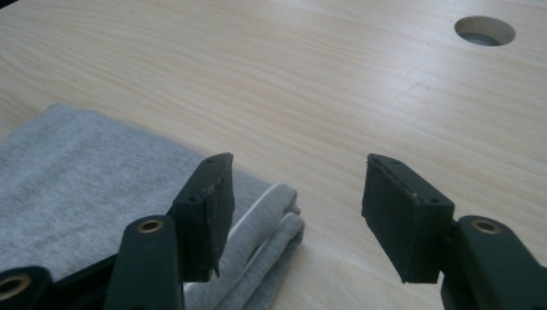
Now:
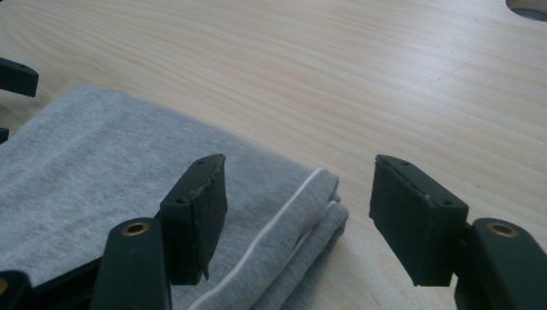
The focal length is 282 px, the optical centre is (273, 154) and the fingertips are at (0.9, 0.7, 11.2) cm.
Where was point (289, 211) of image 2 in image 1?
[245, 223]
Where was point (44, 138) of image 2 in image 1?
[17, 158]
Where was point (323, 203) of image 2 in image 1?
[277, 215]
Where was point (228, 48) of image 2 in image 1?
[203, 68]
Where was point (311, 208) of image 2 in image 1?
[266, 220]
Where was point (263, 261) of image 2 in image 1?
[222, 269]
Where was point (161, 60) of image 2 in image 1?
[138, 79]
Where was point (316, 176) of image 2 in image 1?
[273, 190]
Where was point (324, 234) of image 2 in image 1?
[279, 243]
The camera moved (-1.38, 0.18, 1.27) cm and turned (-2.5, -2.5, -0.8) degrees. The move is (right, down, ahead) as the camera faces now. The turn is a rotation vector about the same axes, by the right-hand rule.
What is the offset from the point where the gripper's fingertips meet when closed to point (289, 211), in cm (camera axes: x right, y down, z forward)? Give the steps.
In image 1: (245, 223)
Lens distortion: small
With the camera's turn undone = (245, 223) rotated by (2.5, 2.5, 0.8) degrees = (257, 210)
Parallax in x = 257 − 289 = -32 px
Pixels from centre = 257 − 273 = -16 px
Depth = (focal length × move right − pixels from centre × move ahead) / parallax = (282 × (-1.38) − (-16) × 1.27) / (-32) = (-389.16 − (-20.32)) / (-32) = -368.84 / (-32) = 11.5 cm
Right of the camera = (x − centre x) × depth / focal length = (289 − 273) × 11.5 / 282 = 0.7 cm
Down from the camera = (y − centre y) × depth / focal length = (211 − 154) × 11.5 / 282 = 2.3 cm
From the fingertips = (right, down, depth) − fingertips = (0.7, 2.3, 11.5) − (0.9, 0.7, 11.2) = (-0.2, 1.6, 0.3) cm
If I closed now, would that point be between the fingertips? maybe
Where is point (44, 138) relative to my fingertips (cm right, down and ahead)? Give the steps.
In image 1: (17, 158)
Lens distortion: small
With the camera's turn undone = (17, 158) rotated by (2.5, 2.5, 0.8) degrees = (39, 142)
Parallax in x = 39 − 44 = -5 px, too small to triangulate
Estimated depth ≈ 18.0 cm
Right of the camera ≈ -14.8 cm
Down from the camera ≈ -1.0 cm
From the fingertips = (right, down, depth) − fingertips = (-14.8, -1.0, 18.0) − (0.9, 0.7, 11.2) = (-15.7, -1.7, 6.8) cm
If I closed now, would that point be between the fingertips? no
